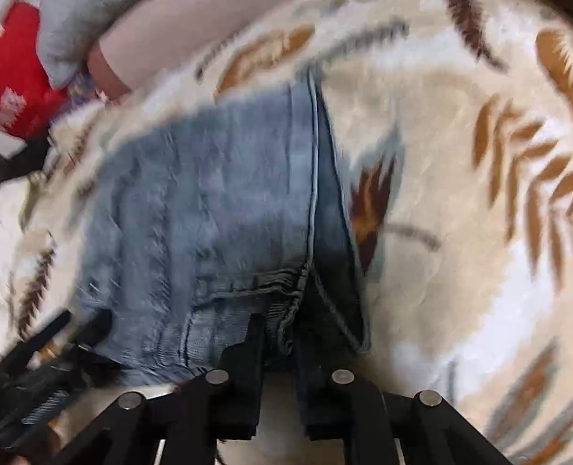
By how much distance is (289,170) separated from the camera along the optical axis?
15.6 cm

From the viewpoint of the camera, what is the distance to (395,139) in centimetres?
16.9

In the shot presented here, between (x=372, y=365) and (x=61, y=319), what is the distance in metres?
0.26

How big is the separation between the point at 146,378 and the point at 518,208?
253 mm

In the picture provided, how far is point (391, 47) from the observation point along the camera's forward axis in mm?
223

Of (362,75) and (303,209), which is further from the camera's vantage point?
(362,75)

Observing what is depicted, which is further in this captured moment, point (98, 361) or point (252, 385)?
point (98, 361)

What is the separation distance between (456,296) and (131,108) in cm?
55.8

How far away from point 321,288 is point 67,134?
760 mm

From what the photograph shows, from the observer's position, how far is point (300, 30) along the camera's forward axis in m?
0.31

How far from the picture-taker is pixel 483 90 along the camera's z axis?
13.5cm

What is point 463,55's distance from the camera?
18.7 centimetres

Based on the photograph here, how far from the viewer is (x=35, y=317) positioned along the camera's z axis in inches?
11.62

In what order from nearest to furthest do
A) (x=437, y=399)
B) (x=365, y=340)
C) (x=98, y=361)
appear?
(x=437, y=399)
(x=365, y=340)
(x=98, y=361)

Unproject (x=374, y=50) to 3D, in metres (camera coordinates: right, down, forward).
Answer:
(0.086, -0.175, 0.225)

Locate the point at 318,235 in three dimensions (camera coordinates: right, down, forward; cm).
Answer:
(1.6, 0.2, 14.1)

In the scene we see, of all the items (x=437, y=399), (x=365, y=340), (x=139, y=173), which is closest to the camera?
(x=437, y=399)

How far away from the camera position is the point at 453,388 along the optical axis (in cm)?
10.4

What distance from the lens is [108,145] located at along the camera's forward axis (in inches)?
15.95

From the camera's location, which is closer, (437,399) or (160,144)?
(437,399)

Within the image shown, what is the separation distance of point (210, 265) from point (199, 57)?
0.43 metres

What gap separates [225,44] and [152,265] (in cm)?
41.0

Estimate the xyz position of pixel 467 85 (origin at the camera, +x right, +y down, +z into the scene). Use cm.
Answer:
(11.4, -9.4, 13.6)
